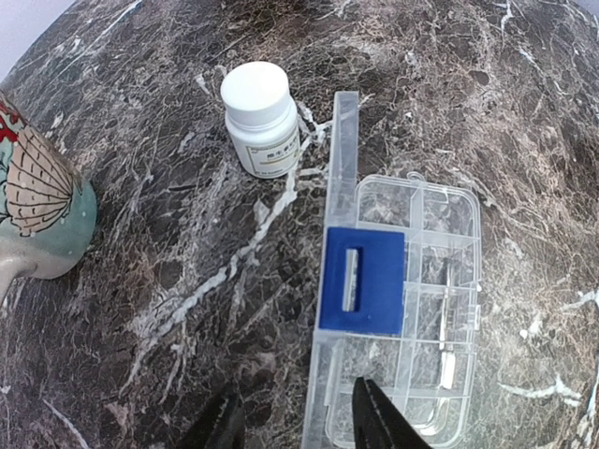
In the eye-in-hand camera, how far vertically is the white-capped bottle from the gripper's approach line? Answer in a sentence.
Moving 77 millimeters up aligns it.
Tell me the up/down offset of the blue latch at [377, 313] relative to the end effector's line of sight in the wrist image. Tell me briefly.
Target offset 40 millimeters up.
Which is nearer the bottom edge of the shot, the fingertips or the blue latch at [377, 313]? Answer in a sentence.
The fingertips are closer to the bottom edge than the blue latch at [377, 313].
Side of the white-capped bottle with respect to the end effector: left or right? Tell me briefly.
Looks like left.
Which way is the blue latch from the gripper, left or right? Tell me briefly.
right
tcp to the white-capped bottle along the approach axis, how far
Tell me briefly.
About 68 millimeters along the axis.
